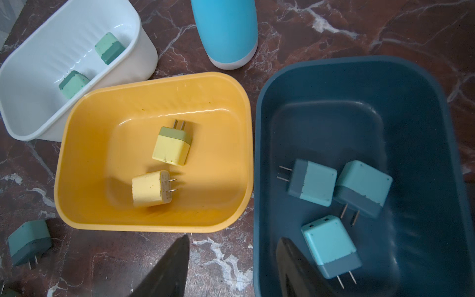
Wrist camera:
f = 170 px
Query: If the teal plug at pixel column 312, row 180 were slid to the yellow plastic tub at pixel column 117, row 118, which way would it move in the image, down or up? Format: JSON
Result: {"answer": "up"}
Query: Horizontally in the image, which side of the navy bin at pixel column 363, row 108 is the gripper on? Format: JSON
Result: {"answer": "left"}
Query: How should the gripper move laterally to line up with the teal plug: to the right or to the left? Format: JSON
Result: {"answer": "right"}
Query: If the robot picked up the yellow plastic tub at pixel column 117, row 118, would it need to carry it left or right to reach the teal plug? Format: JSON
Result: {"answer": "right"}
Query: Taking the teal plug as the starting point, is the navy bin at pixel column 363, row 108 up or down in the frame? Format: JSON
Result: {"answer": "up"}
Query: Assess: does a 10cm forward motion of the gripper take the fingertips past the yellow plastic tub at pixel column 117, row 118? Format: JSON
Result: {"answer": false}
